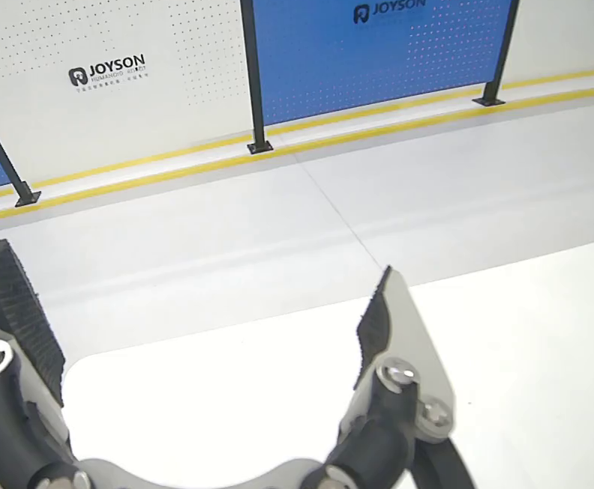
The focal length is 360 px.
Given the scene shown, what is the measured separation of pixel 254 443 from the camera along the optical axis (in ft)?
1.12

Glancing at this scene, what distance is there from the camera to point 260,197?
1.77 m

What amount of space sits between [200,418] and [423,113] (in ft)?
7.65

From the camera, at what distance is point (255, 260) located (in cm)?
144.6

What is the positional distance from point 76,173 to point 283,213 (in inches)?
50.21

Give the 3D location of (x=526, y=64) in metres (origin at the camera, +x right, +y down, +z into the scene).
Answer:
(1.405, -1.112, 2.513)

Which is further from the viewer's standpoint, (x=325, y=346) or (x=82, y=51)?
(x=82, y=51)

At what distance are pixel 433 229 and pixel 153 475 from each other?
57.30 inches

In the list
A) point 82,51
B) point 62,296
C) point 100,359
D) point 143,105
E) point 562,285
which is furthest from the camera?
point 143,105

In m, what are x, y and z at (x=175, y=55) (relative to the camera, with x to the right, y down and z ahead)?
(-0.595, -0.962, 1.733)

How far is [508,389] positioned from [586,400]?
6.9 centimetres

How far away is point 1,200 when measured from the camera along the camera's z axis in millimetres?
1798

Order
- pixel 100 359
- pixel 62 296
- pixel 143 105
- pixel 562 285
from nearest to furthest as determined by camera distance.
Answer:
pixel 100 359, pixel 562 285, pixel 62 296, pixel 143 105

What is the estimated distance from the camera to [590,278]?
0.50m

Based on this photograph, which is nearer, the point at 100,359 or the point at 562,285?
the point at 100,359

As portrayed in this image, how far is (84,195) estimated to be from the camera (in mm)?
1816

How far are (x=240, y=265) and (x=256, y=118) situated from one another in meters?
1.03

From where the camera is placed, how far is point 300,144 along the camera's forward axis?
83.60 inches

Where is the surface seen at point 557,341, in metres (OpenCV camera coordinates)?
(0.275, 0.104, 0.435)

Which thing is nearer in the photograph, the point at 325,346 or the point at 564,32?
the point at 325,346

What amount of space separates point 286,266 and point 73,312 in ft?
2.80

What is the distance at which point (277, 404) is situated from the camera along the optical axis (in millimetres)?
371

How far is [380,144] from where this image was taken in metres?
2.12
